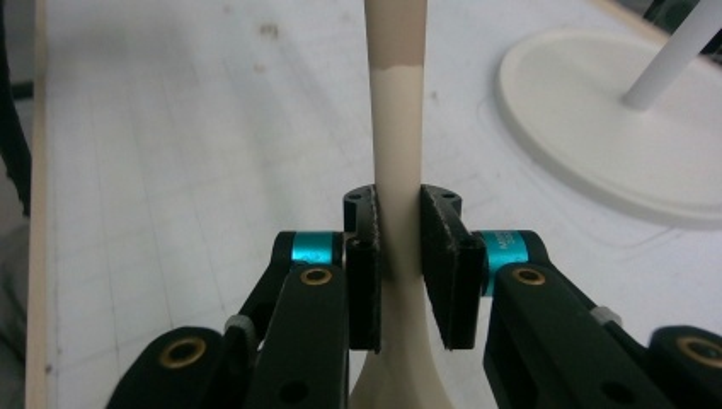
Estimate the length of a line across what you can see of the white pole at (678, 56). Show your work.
True size ≈ 1.8 cm
Edge pixels: (665, 46), (687, 64)
Size in pixels = √((687 - 665)² + (64 - 46)²) = 28 px
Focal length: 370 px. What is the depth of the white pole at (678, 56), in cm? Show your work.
Depth = focal length × true size / size in pixels = 370 × 1.8 / 28 = 23.8 cm
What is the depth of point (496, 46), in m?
0.330
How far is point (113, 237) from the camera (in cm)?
19.6
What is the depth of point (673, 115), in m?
0.273
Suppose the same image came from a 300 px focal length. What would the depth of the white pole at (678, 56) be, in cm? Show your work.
Depth = focal length × true size / size in pixels = 300 × 1.8 / 28 = 19.3 cm
